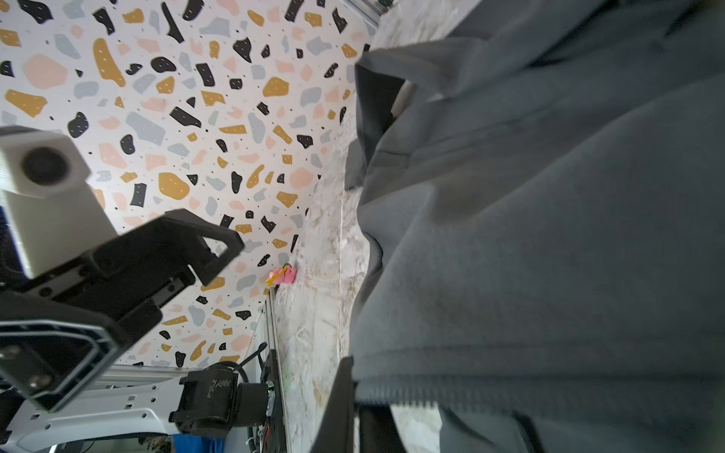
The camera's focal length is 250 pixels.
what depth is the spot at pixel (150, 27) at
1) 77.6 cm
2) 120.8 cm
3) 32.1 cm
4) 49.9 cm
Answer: 4
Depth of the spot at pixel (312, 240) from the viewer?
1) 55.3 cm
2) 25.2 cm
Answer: 1
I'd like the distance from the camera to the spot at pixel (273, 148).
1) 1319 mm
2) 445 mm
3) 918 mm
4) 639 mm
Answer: 4
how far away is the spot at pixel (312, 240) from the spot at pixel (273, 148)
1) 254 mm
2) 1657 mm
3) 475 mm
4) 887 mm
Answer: 1
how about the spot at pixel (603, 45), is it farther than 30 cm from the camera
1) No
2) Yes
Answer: 1
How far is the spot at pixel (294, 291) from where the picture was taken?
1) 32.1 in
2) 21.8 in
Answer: 2
